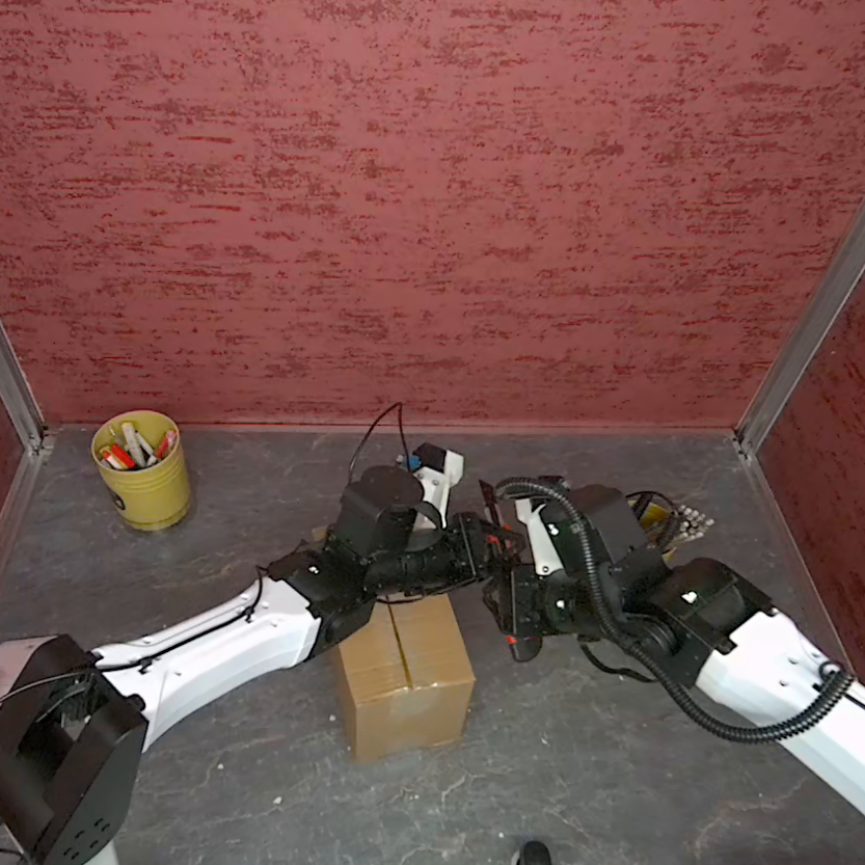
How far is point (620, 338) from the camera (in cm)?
112.2
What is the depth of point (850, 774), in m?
0.46
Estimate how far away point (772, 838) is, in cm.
84.2
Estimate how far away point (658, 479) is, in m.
1.18
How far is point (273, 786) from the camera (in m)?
0.88
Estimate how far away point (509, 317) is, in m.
1.09
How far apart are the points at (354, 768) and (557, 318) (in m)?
0.68
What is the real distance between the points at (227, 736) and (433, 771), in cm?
25.0
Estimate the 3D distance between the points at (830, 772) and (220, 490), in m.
0.88
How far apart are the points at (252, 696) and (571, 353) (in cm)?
68.3
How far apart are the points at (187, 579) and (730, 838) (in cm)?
73.4
